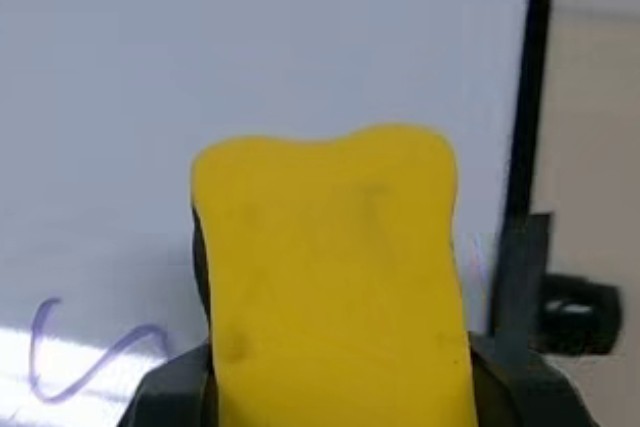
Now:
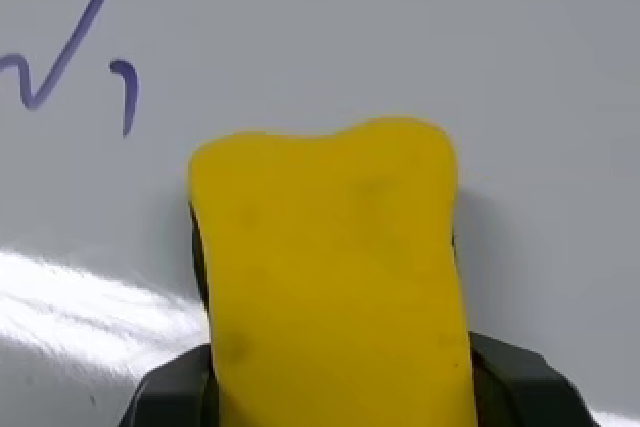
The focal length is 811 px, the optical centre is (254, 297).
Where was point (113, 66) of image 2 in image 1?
out of view
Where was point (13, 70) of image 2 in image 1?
out of view
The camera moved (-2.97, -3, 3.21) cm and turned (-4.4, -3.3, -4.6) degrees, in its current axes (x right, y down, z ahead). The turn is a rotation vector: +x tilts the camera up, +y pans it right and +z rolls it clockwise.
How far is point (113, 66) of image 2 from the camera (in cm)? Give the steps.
Same point in image 1: out of view, so can't triangulate
Depth ≈ 13.5 cm
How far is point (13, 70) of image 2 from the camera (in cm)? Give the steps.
Same point in image 1: out of view, so can't triangulate
Depth ≈ 13.7 cm
